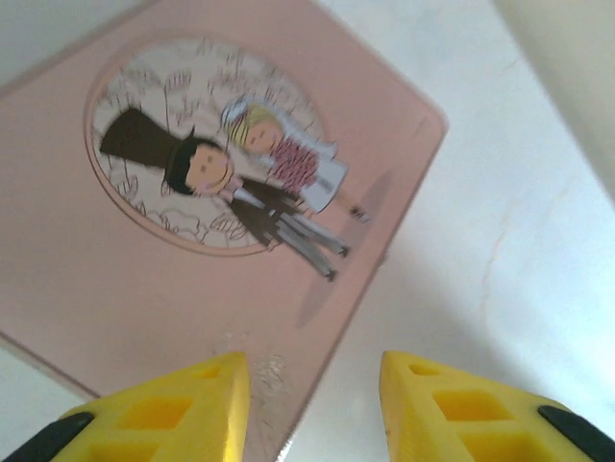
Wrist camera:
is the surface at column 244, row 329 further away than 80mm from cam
Yes

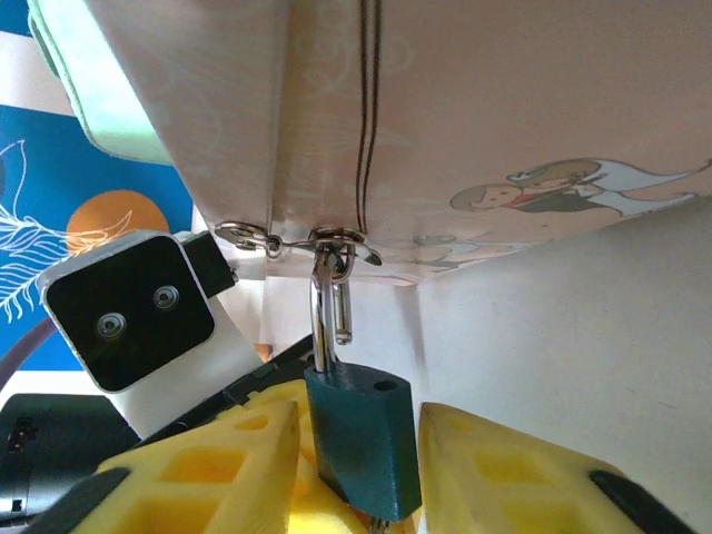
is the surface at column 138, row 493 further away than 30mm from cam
Yes

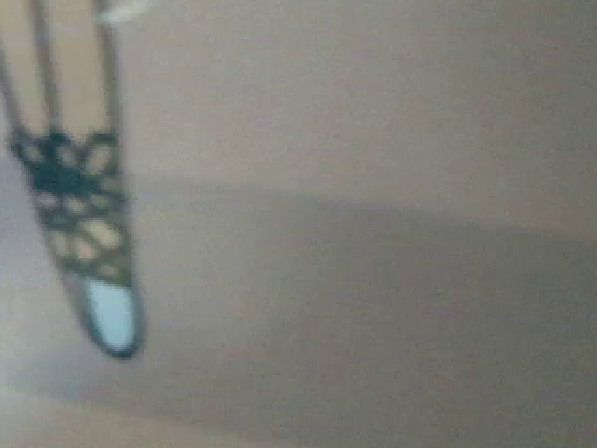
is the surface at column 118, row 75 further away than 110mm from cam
Yes

